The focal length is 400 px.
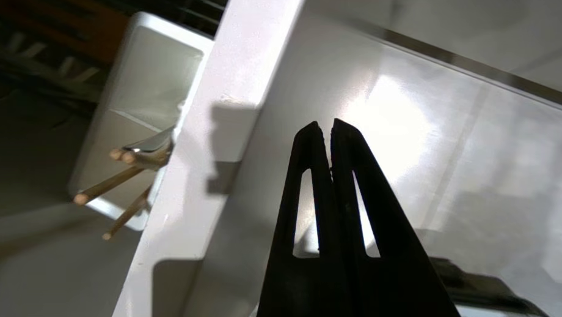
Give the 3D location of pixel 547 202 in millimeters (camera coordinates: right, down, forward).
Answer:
(558, 93, 805)

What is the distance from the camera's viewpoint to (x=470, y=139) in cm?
83.6

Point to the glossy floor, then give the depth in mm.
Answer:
(521,187), 817 mm

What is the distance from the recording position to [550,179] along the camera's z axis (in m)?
0.800

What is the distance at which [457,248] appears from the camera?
2.826 feet

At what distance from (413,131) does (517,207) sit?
0.270 metres

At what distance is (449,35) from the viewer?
64.0cm

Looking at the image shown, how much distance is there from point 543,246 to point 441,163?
0.890ft

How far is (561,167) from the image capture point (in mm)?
793

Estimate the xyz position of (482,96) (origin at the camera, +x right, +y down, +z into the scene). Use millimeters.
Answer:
(427, -131, 825)

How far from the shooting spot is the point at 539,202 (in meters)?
0.809

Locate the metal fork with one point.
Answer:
(153, 142)

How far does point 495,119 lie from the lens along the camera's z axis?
819 mm

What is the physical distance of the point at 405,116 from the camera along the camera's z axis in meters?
0.865
